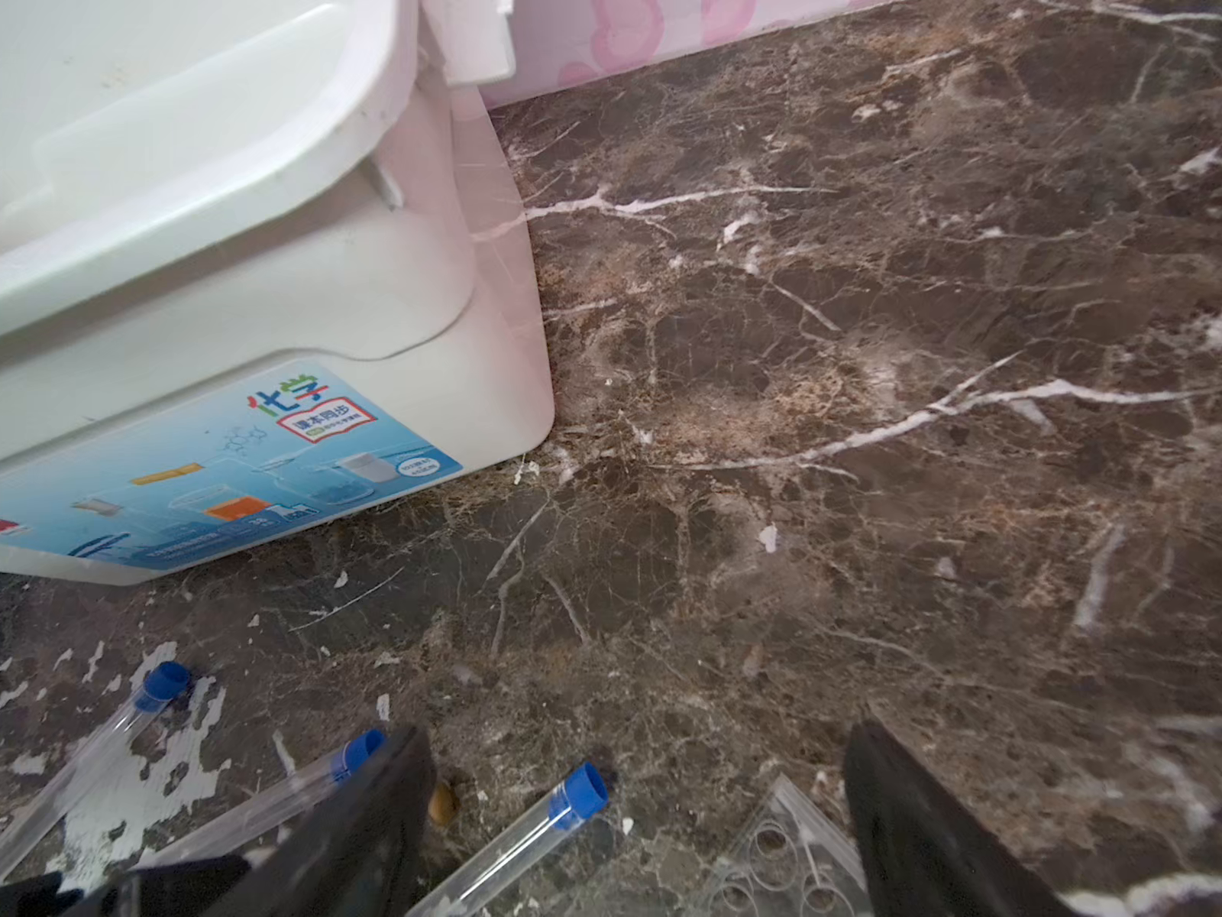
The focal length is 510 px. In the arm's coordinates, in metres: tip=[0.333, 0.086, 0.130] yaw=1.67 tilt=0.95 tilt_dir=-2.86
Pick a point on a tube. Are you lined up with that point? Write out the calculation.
Tube: at (564, 810)
Spot straight below the gripper: (707, 741)
Offset right in the picture ~ -0.052 m
Offset up in the picture ~ -0.020 m
Picture right, in the arm's axes = (cos(yaw), sin(yaw)) = (cos(1.67), sin(1.67)) = (-0.099, 0.995)
Picture up, in the arm's axes = (-sin(yaw), cos(yaw)) = (-0.995, -0.099)
Move = offset right * picture right + offset up * picture up = -0.052 * (-0.099, 0.995) + (-0.020) * (-0.995, -0.099) = (0.025, -0.050) m
Target = tip + move = (0.333, 0.086) + (0.025, -0.050) = (0.358, 0.036) m
Distance to move = sqrt(0.025**2 + (-0.050)**2) = 0.056 m
Lined up (within 0.02 m)? 0.056 >= 0.02, so no
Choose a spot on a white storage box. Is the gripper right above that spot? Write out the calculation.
White storage box: at (222, 341)
Spot straight below the gripper: (707, 741)
Offset right in the picture ~ -0.117 m
Offset up in the picture ~ 0.100 m
Picture right, in the arm's axes = (cos(yaw), sin(yaw)) = (cos(1.67), sin(1.67)) = (-0.099, 0.995)
Picture up, in the arm's axes = (-sin(yaw), cos(yaw)) = (-0.995, -0.099)
Move = offset right * picture right + offset up * picture up = -0.117 * (-0.099, 0.995) + 0.100 * (-0.995, -0.099) = (-0.088, -0.126) m
Target = tip + move = (0.333, 0.086) + (-0.088, -0.126) = (0.245, -0.040) m
Distance to move = sqrt((-0.088)**2 + (-0.126)**2) = 0.154 m
Lined up (within 0.02 m)? 0.154 >= 0.02, so no
